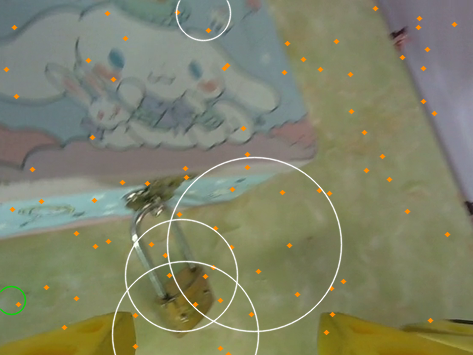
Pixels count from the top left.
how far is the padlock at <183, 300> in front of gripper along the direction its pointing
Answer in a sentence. The padlock at <183, 300> is 5.3 cm ahead.
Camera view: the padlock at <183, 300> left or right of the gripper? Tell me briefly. Looks like left.
